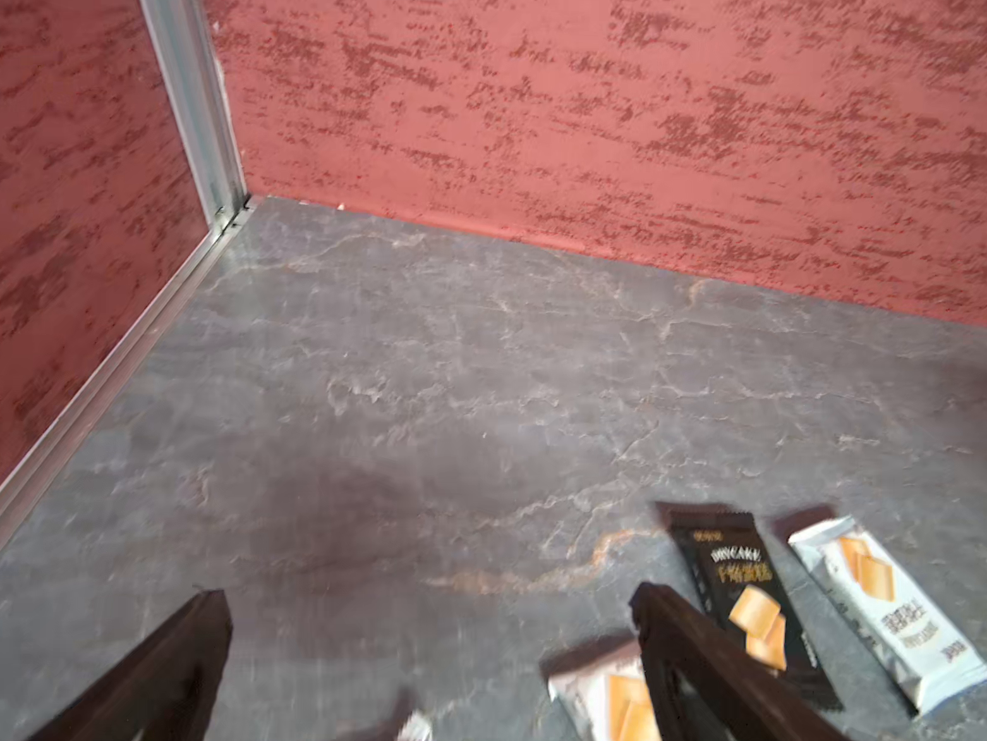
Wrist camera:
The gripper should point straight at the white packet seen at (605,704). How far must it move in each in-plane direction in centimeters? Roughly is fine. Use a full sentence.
To line the gripper up with the white packet seen at (605,704), it should move 7 centimetres right and 12 centimetres down.
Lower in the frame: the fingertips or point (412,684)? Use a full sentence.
Point (412,684) is lower in the frame.
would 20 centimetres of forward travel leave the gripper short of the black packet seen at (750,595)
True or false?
false
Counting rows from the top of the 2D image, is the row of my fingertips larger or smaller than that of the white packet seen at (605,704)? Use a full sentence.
The row number is smaller for the fingertips.
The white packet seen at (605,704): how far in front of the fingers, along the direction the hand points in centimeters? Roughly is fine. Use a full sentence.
Counting only the direction the gripper points, the white packet seen at (605,704) is ahead of the jaw tips by 4 centimetres.
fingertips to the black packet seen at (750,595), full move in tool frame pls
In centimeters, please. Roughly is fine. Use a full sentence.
The hand-frame displacement from the fingertips to the black packet seen at (750,595) is 16 centimetres right, 11 centimetres down and 8 centimetres forward.
